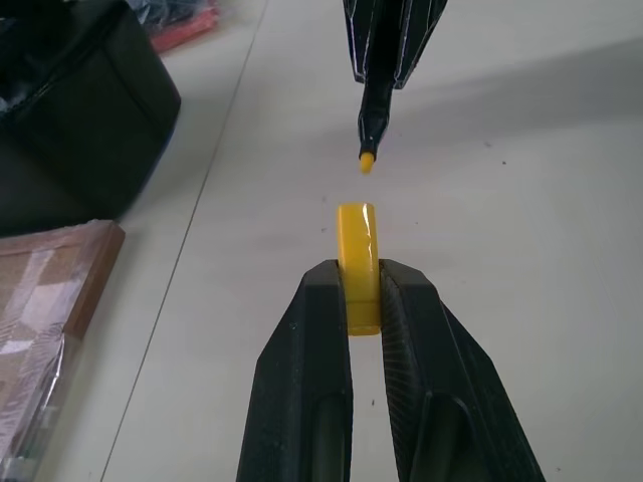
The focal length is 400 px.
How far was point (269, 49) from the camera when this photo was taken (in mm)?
420

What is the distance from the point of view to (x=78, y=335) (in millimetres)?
250

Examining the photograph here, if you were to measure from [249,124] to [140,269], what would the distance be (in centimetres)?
15.6

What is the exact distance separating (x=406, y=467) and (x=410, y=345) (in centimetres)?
2.1

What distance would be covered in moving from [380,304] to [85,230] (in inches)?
10.86

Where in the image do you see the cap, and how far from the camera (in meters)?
(359, 263), 0.096 meters

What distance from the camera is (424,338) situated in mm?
66

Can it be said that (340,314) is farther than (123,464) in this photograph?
No

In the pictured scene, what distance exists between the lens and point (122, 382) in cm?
22.9

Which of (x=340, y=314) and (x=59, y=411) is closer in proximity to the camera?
(x=340, y=314)

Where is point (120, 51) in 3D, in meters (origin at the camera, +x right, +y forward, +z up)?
(-0.157, 0.306, 0.149)

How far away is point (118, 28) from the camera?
1.010 feet

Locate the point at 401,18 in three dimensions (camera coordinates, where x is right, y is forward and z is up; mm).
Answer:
(24, 120, 68)

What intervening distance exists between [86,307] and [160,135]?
6.50 inches

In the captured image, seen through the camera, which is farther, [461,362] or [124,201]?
[124,201]

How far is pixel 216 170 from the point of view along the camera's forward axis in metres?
0.323

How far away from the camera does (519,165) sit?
0.241 meters

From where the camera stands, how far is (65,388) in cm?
22.9
